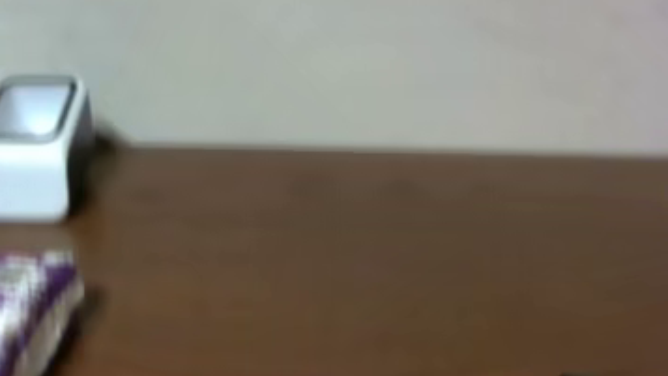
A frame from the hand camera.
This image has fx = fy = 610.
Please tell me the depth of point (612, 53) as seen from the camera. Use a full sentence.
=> Along the camera's viewing axis, point (612, 53) is 590 millimetres out.
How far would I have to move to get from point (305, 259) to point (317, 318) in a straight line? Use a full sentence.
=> The estimated distance from point (317, 318) to point (305, 259) is 68 millimetres.
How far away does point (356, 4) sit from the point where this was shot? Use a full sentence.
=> Point (356, 4) appears at a camera distance of 554 millimetres.
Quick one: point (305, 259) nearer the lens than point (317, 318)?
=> nope
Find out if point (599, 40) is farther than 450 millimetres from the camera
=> yep
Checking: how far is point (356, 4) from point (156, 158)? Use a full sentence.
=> The vector from point (356, 4) to point (156, 158) has a length of 233 millimetres.
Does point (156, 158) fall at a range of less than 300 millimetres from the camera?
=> nope
